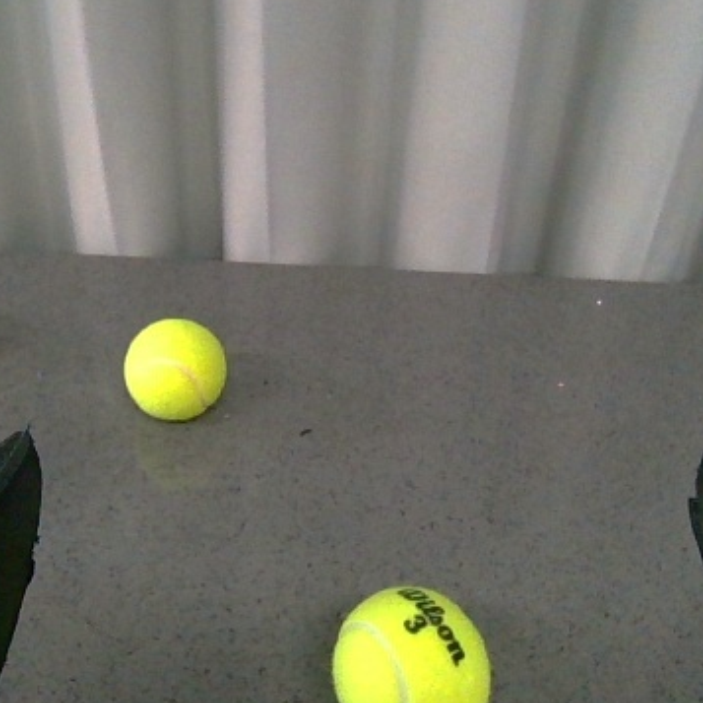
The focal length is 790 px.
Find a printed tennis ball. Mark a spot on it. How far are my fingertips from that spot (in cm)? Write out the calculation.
Where the fingertips would meet: pixel (351, 459), depth ≈ 10.0 cm
Printed tennis ball: pixel (410, 652), depth ≈ 30.7 cm
Forward = object depth - fingertip depth = 30.7 - 10.0 = 20.7 cm
Right of the fingertips ≈ 3.9 cm
Down from the fingertips ≈ 12.3 cm
Straight-line distance = √(forward² + right² + down²) = √(20.7² + 3.9² + 12.3²) = 24.4 cm
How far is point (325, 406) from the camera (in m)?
0.55
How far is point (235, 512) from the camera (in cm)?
46.0
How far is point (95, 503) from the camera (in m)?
0.47
